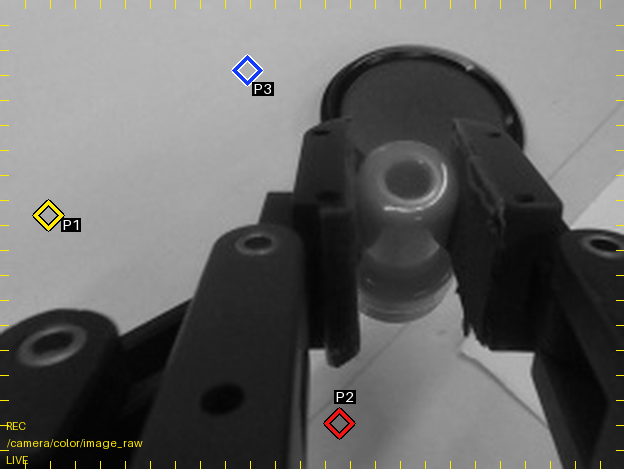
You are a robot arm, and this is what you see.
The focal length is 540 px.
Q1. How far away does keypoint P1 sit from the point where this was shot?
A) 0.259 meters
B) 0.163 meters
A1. B

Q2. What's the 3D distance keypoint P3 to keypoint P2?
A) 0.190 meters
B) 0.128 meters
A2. B

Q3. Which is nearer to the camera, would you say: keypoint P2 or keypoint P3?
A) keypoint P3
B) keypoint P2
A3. B

